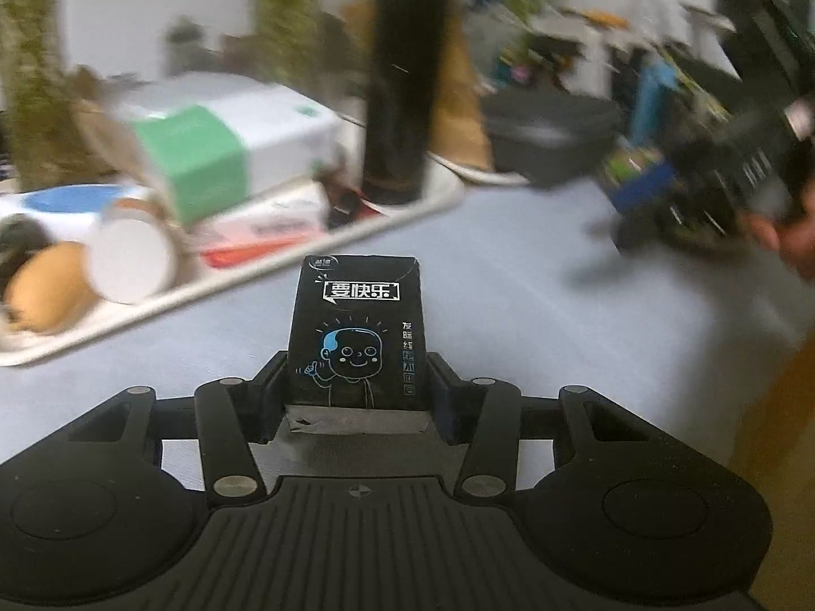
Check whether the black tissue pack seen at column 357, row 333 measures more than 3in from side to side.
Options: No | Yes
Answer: No
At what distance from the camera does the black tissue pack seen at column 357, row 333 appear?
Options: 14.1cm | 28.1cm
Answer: 14.1cm
